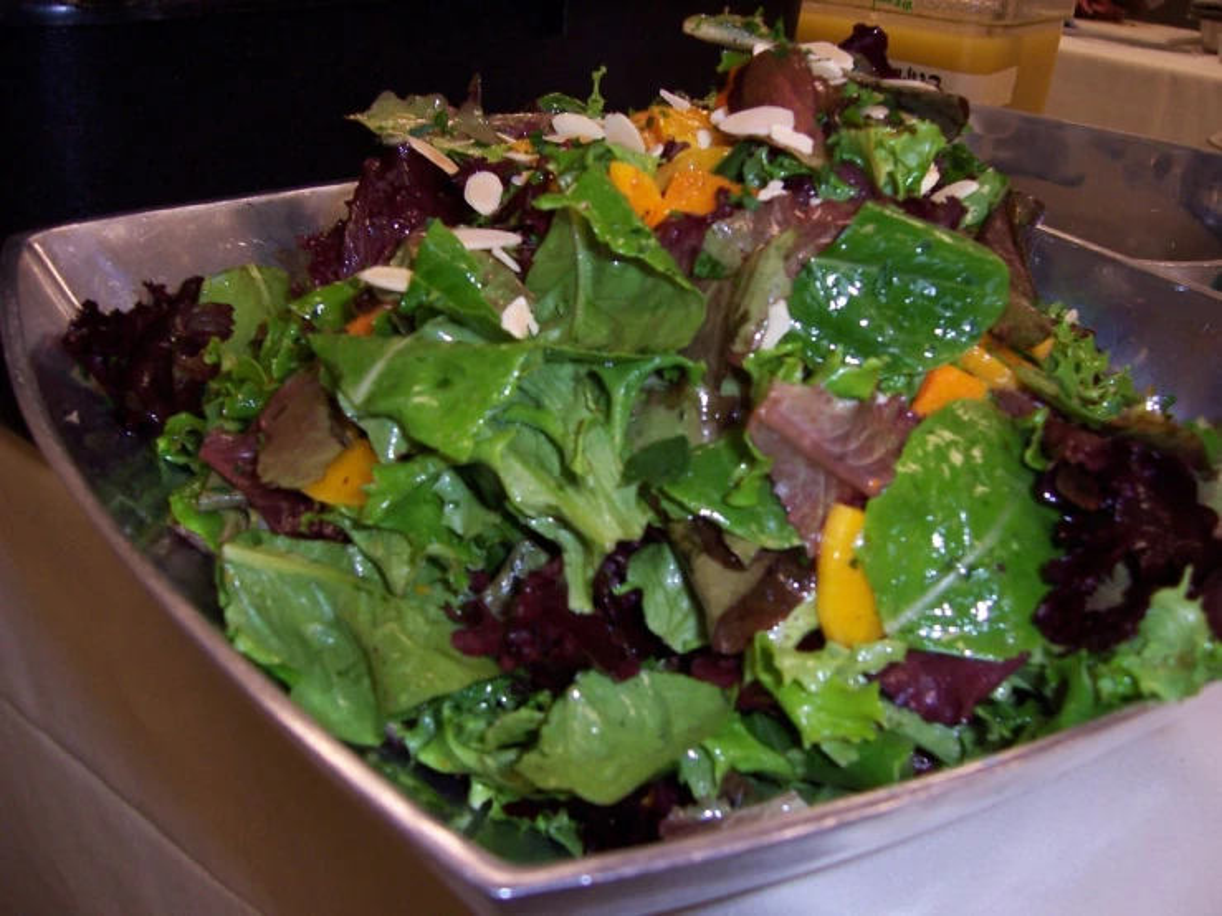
To pick up the sliced almond at pixel x=756, y=121, how wide is it across (cm)? Round it. Just the number.
1

Grasp planning: width of the purple lettuce leaf at pixel x=151, y=353 (cm)? Round it. Just the number.
5

What's the actual width across the leafy green at pixel x=339, y=634 (cm)? Round it. Just the number.
4

From the image, estimate how long the sliced almond at pixel x=756, y=121 really is. Report lengths in cm. Round it. Just the number.
2

